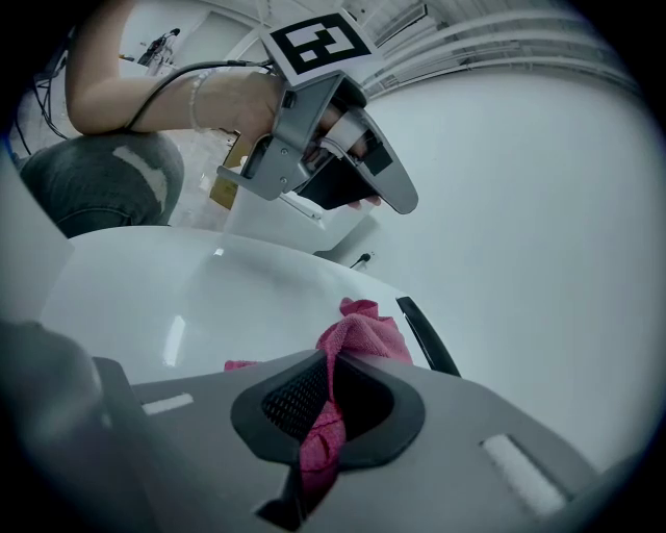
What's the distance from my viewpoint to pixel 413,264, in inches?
Approximately 21.5 inches.
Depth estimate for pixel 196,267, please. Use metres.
I'd say 0.108 metres.
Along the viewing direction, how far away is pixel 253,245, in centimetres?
16.8 centimetres.
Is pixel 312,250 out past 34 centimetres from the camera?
yes
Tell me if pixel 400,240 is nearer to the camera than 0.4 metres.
no
